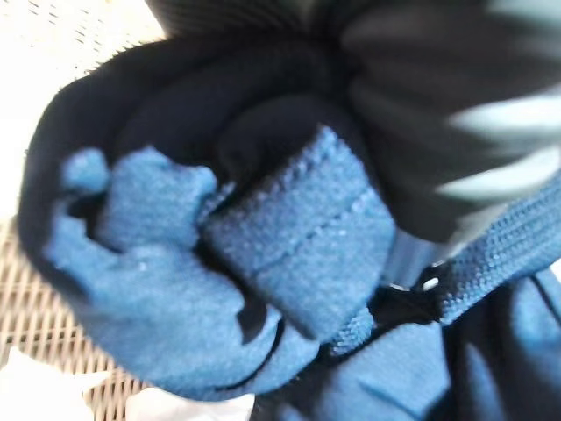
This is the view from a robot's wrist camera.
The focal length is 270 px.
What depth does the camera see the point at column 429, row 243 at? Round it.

0.06 m

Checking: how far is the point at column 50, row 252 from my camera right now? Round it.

0.05 m

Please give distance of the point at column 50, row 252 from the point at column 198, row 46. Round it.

0.05 m

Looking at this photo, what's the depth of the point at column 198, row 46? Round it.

0.06 m

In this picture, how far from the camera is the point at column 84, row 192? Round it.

0.05 m

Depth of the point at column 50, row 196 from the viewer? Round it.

0.05 m

